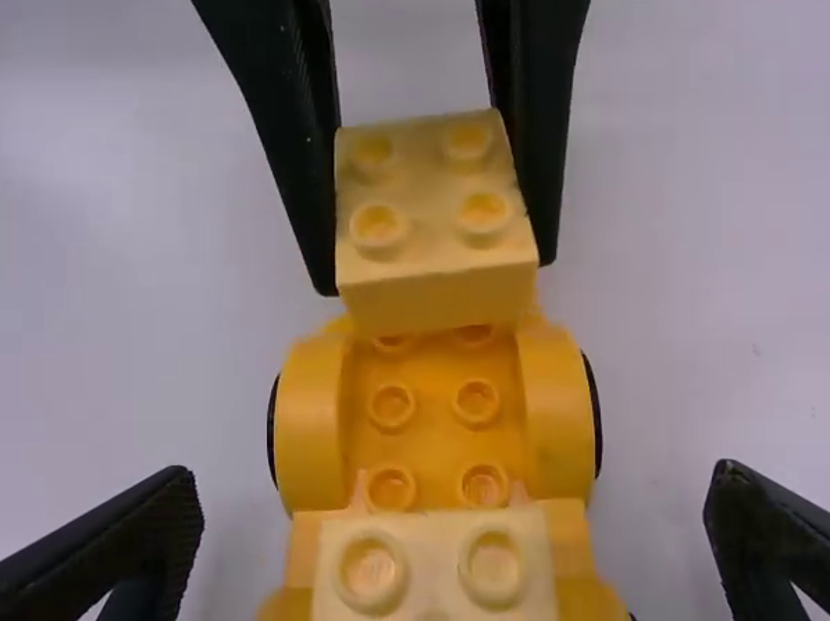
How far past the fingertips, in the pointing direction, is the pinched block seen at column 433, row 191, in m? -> 0.021 m
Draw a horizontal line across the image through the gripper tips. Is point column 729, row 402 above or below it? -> above
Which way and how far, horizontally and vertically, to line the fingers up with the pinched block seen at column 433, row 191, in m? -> 0.003 m to the left, 0.048 m up
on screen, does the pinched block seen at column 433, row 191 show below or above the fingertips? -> above
